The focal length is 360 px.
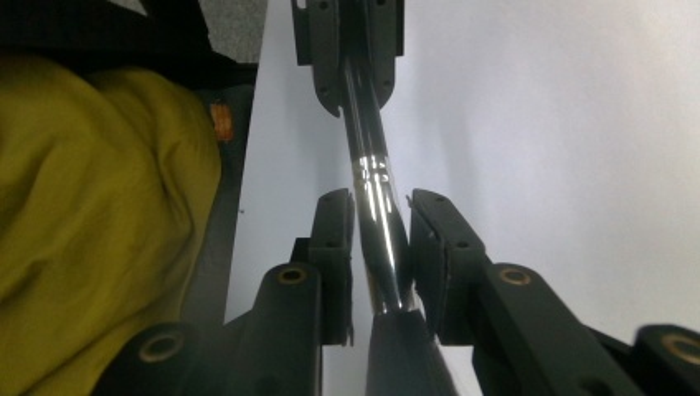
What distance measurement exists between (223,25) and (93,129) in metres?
0.958

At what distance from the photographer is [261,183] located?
0.645ft

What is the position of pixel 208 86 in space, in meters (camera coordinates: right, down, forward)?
(-0.147, -0.115, 0.373)

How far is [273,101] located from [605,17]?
198 millimetres

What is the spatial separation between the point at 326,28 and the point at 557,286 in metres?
0.155

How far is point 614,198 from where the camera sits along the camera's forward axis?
0.178 m

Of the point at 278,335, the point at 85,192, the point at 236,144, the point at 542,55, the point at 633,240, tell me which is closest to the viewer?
the point at 278,335

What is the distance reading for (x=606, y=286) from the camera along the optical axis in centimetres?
16.8

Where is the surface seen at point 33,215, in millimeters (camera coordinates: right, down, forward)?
(-203, 12, 229)

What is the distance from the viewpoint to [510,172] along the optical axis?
0.611ft

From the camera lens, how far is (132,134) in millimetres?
280

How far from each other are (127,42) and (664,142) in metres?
0.381

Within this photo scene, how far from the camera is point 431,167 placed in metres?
0.191

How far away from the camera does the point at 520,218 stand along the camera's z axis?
0.589 feet

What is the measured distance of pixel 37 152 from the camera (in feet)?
0.814

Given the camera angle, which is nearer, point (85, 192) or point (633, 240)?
point (633, 240)

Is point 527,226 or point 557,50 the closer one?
point 527,226
